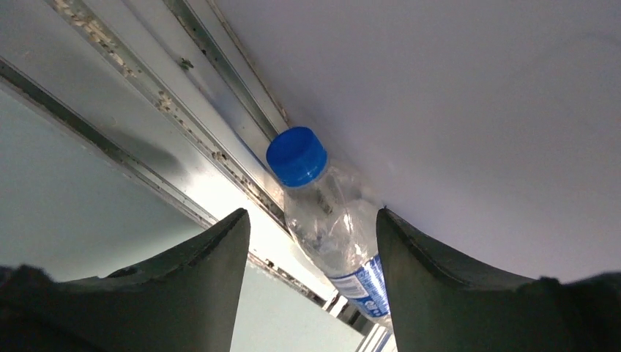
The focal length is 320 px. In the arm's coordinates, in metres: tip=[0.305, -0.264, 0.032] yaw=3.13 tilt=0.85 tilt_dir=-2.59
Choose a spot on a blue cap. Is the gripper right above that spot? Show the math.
Blue cap: pixel (296, 155)
Where the gripper would land: (254, 180)
Error right in the image ≈ 0.010 m
Error up in the image ≈ 0.021 m
Image right, in the arm's axes = (cos(yaw), sin(yaw)) = (cos(3.13), sin(3.13)) = (-1.000, 0.012)
Image up, in the arm's axes = (-sin(yaw), cos(yaw)) = (-0.012, -1.000)
Move = error right * image right + error up * image up = 0.010 * (-1.000, 0.012) + 0.021 * (-0.012, -1.000) = (-0.010, -0.021) m
Target = tip + move = (0.305, -0.264) + (-0.010, -0.021) = (0.295, -0.285) m
Distance to move = sqrt((-0.010)^2 + (-0.021)^2) = 0.023 m
Lined up (within 0.02 m)? 0.023 >= 0.02, so no
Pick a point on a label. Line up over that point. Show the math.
Label: pixel (361, 285)
Where the gripper would land: (254, 180)
Error right in the image ≈ 0.044 m
Error up in the image ≈ -0.078 m
Image right, in the arm's axes = (cos(yaw), sin(yaw)) = (cos(3.13), sin(3.13)) = (-1.000, 0.012)
Image up, in the arm's axes = (-sin(yaw), cos(yaw)) = (-0.012, -1.000)
Move = error right * image right + error up * image up = 0.044 * (-1.000, 0.012) + (-0.078) * (-0.012, -1.000) = (-0.043, 0.079) m
Target = tip + move = (0.305, -0.264) + (-0.043, 0.079) = (0.262, -0.185) m
Distance to move = sqrt((-0.043)^2 + 0.079^2) = 0.090 m
Lined up before the move (within 0.02 m)? 0.090 >= 0.02, so no
